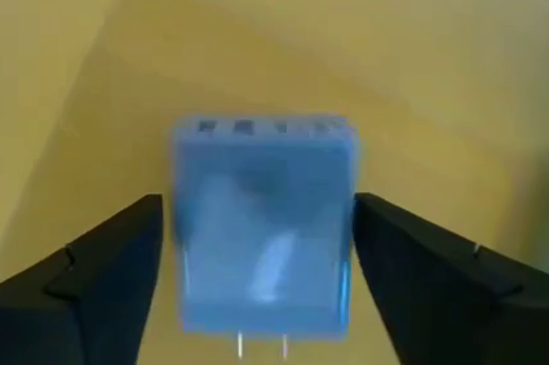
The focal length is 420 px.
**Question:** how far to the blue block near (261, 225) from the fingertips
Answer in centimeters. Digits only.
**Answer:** 1.6

